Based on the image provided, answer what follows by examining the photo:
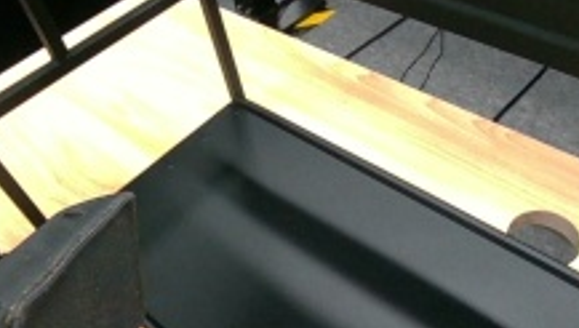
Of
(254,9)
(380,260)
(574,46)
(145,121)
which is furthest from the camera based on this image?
(254,9)

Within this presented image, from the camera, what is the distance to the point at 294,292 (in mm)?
365

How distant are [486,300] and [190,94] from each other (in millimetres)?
316

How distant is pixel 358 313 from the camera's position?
13.72 inches

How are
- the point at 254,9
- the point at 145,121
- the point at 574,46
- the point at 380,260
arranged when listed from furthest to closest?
the point at 254,9 → the point at 145,121 → the point at 380,260 → the point at 574,46

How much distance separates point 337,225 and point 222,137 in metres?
0.129

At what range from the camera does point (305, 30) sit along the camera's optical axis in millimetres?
1809

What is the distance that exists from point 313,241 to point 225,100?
185 mm

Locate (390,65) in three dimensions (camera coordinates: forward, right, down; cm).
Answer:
(170.0, 29.9, -28.9)

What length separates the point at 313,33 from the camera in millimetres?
1829

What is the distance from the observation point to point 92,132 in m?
0.511

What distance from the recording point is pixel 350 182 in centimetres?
41.7

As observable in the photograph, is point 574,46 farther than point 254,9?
No

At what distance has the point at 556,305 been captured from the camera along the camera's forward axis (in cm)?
33.0

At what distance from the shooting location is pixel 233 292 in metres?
0.372

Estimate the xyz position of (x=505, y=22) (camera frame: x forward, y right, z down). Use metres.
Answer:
(0.254, 0.096, -0.063)

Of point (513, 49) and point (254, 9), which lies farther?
point (254, 9)

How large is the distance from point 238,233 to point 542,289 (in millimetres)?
199

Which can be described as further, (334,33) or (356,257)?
(334,33)

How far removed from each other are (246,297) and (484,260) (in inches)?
5.97

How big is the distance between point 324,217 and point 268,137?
0.093 m

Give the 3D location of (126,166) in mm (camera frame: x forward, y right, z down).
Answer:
(476, -130, 2)

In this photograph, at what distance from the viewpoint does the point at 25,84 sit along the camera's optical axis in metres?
0.351
